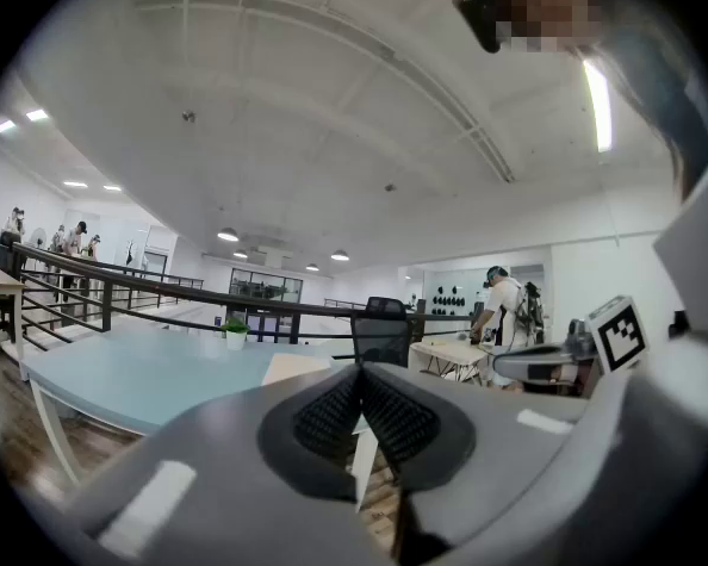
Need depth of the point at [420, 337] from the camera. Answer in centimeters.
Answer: 183.4 centimeters
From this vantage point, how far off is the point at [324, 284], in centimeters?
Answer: 630.5 centimeters
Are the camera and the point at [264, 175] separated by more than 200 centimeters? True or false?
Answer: true
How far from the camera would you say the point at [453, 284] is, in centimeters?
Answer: 490.9 centimeters
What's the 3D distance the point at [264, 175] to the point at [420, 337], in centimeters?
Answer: 404.2 centimeters
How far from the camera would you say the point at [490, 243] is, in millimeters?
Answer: 2682 millimeters
